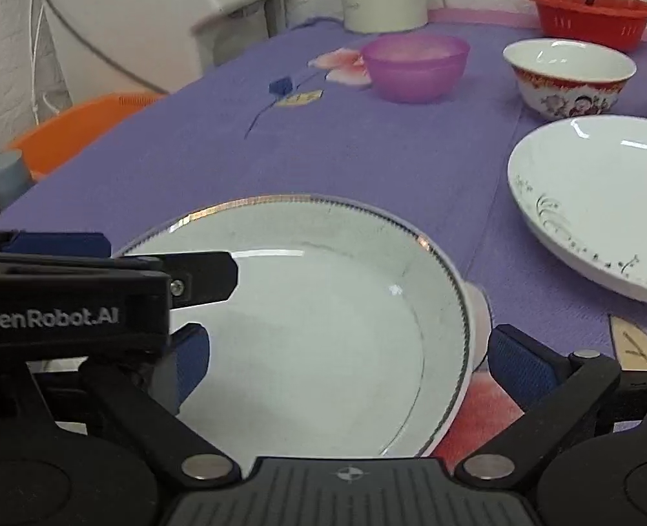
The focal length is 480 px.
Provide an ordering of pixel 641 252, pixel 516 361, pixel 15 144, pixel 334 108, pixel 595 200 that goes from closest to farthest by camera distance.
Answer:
pixel 516 361, pixel 641 252, pixel 595 200, pixel 334 108, pixel 15 144

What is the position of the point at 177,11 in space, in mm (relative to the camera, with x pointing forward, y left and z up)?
(649, 234, 381)

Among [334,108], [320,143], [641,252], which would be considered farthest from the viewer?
[334,108]

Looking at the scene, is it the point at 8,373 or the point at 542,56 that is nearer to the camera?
the point at 8,373

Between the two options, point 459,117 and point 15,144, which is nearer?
point 459,117

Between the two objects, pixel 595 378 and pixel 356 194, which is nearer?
pixel 595 378

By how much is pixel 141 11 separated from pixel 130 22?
3.8 cm

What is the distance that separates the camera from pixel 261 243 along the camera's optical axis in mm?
210

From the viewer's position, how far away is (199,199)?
12.84 inches

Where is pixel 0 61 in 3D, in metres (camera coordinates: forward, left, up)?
(0.780, 0.690, 0.397)

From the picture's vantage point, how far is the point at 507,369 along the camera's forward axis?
115 millimetres

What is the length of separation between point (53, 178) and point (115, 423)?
1.328 feet

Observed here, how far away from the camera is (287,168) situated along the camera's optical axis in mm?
342

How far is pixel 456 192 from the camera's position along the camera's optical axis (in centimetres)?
29.1

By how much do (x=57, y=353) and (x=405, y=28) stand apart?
68.2 cm

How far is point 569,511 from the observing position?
0.046 meters

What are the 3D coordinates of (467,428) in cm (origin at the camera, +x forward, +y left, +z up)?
(16.3, -5.1, -6.1)

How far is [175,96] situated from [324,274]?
0.411m

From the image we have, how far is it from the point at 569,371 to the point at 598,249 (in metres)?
0.164

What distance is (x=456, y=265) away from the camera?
24.0 cm

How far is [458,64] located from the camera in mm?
383

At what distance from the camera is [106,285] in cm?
8.7

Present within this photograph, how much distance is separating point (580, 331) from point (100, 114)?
868 mm
